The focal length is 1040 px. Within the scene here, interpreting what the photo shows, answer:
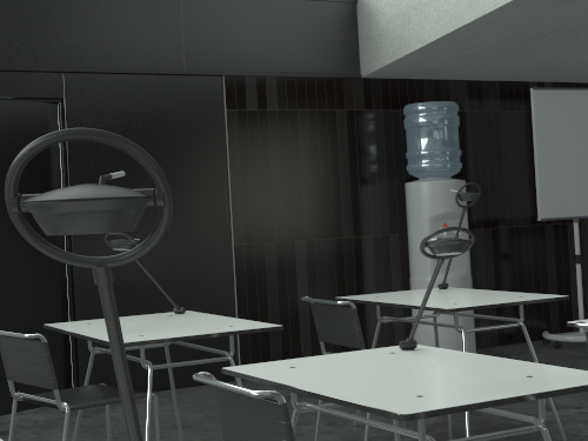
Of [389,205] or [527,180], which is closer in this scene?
[389,205]

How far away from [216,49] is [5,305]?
2.12 meters

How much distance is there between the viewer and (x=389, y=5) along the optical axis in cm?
695

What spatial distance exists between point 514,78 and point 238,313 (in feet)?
9.35

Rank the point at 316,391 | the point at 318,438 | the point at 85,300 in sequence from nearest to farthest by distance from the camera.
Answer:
the point at 316,391 → the point at 318,438 → the point at 85,300

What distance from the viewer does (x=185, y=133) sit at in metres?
6.59

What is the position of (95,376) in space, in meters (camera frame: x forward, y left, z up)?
(6.28, 1.20, -0.95)

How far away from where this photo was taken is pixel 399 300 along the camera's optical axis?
4.93m

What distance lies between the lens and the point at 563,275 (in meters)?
8.18

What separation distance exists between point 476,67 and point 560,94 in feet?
2.36

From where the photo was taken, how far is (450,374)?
280 cm

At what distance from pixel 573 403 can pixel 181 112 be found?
9.54 ft

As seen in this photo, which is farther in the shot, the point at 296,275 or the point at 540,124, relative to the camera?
the point at 540,124

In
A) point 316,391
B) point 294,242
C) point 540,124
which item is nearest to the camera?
point 316,391

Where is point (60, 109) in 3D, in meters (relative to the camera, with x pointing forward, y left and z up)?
(6.21, 1.40, 0.66)

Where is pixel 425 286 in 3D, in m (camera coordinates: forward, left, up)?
(7.06, -0.88, -0.44)

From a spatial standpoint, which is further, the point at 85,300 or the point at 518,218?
the point at 518,218

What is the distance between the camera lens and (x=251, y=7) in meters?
6.84

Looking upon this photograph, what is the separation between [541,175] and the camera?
7.57 metres

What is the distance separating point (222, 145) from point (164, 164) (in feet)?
1.43

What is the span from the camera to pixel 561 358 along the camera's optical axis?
7193 mm

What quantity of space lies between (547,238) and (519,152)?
706 mm

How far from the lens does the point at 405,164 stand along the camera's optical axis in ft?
24.4
